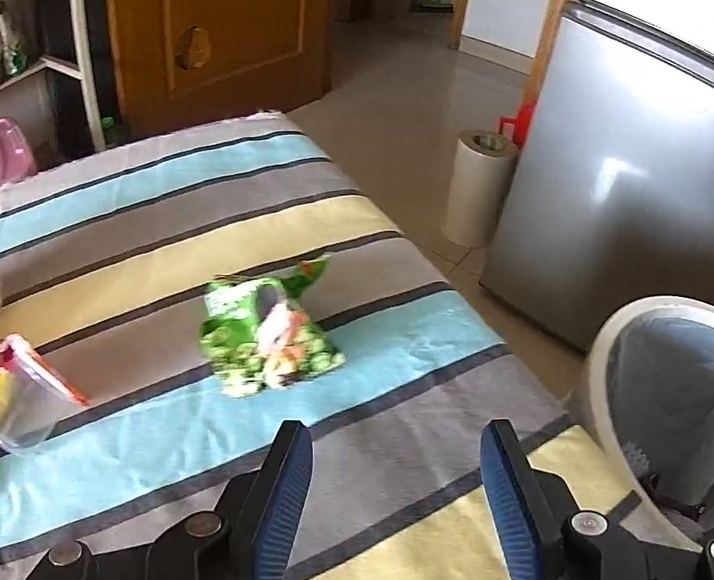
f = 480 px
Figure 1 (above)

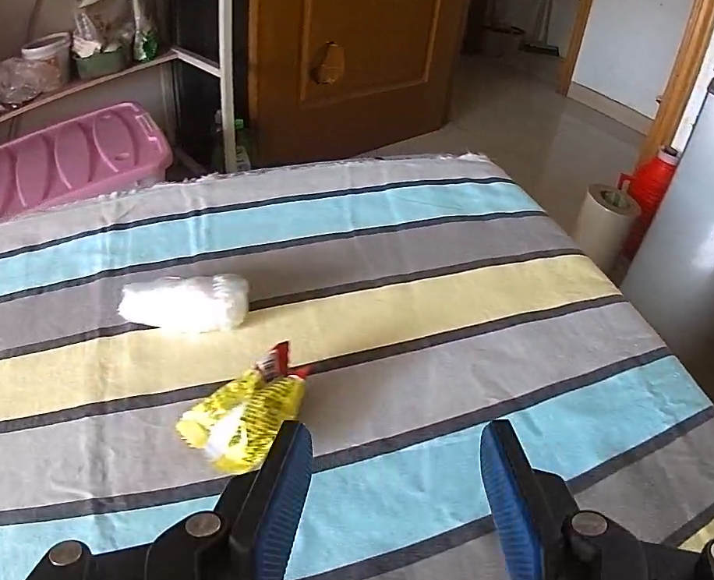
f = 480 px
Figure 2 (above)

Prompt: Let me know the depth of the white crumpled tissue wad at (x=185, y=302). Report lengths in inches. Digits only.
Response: 9.5

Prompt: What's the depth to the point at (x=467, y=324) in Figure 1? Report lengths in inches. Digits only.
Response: 9.8

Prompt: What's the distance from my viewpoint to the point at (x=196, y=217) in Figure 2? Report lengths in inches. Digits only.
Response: 13.0

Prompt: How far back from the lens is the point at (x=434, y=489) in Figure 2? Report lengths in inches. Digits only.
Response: 7.6

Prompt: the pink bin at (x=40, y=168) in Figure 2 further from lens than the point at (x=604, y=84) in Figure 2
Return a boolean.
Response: false

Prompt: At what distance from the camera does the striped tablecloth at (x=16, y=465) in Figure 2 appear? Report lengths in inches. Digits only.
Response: 7.0

